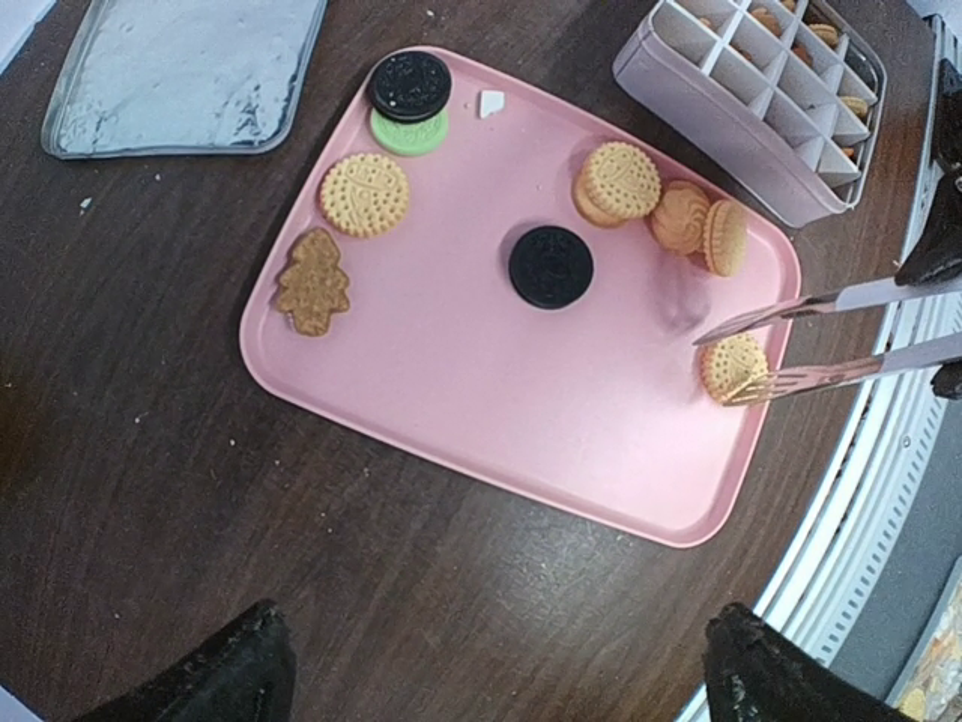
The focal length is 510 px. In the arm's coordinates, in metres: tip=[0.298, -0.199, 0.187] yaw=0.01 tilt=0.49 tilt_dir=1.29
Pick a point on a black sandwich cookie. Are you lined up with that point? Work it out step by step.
Black sandwich cookie: at (409, 89)
Going straight down, the gripper lands at: (449, 486)
Error right in the image ~ -0.028 m
Error up in the image ~ 0.216 m
Image right, in the arm's axes = (cos(yaw), sin(yaw)) = (cos(0.01), sin(0.01)) = (1.000, 0.010)
Image up, in the arm's axes = (-sin(yaw), cos(yaw)) = (-0.010, 1.000)
Move = error right * image right + error up * image up = -0.028 * (1.000, 0.010) + 0.216 * (-0.010, 1.000) = (-0.030, 0.216) m
Target = tip + move = (0.298, -0.199) + (-0.030, 0.216) = (0.268, 0.017) m
Length of the move = sqrt((-0.030)**2 + 0.216**2) = 0.218 m
Lined up (within 0.02 m)? 0.218 >= 0.02, so no
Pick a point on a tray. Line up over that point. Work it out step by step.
Tray: at (576, 406)
Going straight down, the gripper lands at: (449, 486)
Error right in the image ~ 0.071 m
Error up in the image ~ 0.043 m
Image right, in the arm's axes = (cos(yaw), sin(yaw)) = (cos(0.01), sin(0.01)) = (1.000, 0.010)
Image up, in the arm's axes = (-sin(yaw), cos(yaw)) = (-0.010, 1.000)
Move = error right * image right + error up * image up = 0.071 * (1.000, 0.010) + 0.043 * (-0.010, 1.000) = (0.071, 0.044) m
Target = tip + move = (0.298, -0.199) + (0.071, 0.044) = (0.369, -0.155) m
Length of the move = sqrt(0.071**2 + 0.044**2) = 0.084 m
Already lined up (within 0.02 m)? 0.084 >= 0.02, so no
